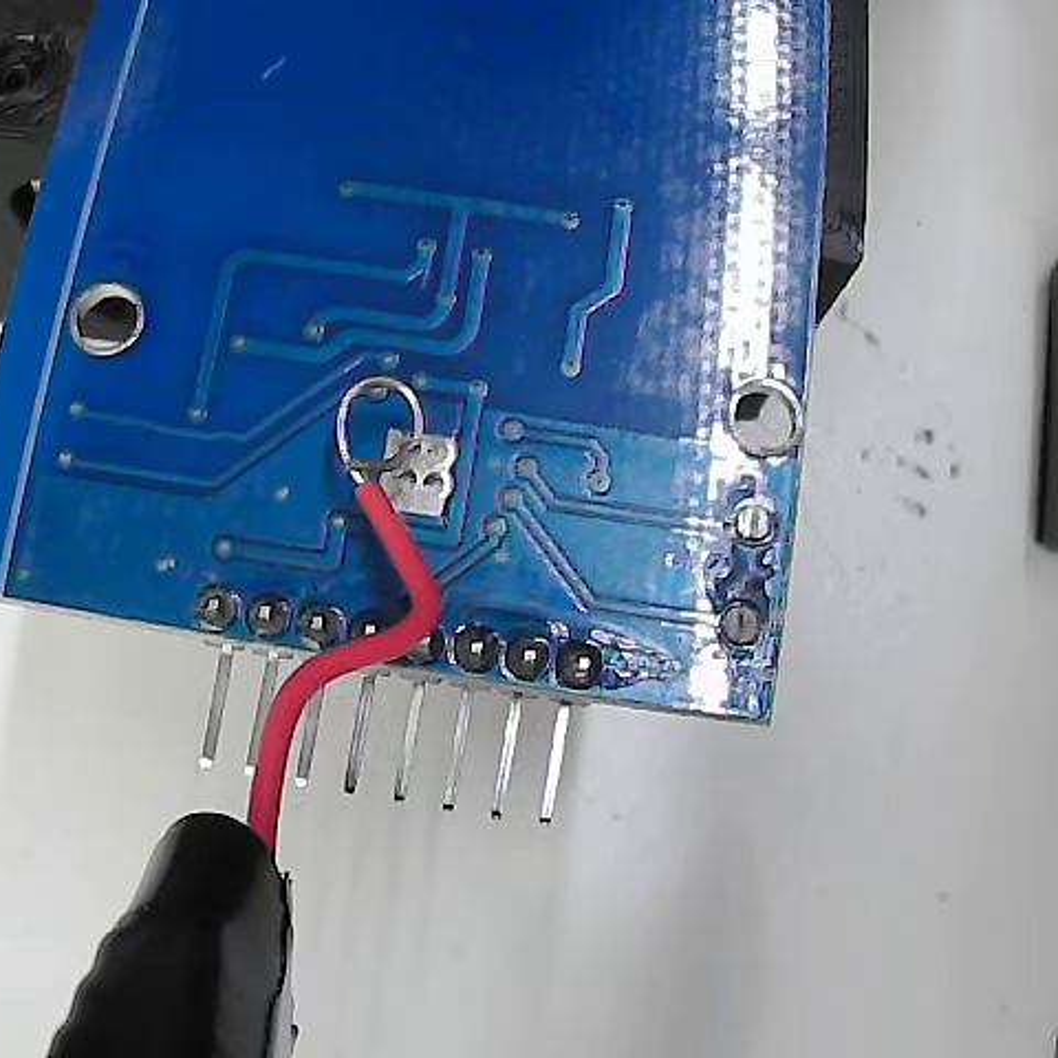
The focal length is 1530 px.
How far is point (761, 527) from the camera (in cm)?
15.5
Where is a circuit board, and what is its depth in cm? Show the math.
Location: (532, 210)
Endpoints: (22, 273), (806, 362)
Apparent size = sqrt((806 - 22)^2 + (362 - 273)^2) = 789 px
Real size: about 8.7 cm
Distance from the camera = focal length * real size / apparent size = 1530 * 8.7 / 789 = 16.9 cm
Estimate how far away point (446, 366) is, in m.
0.160
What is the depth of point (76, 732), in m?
0.236
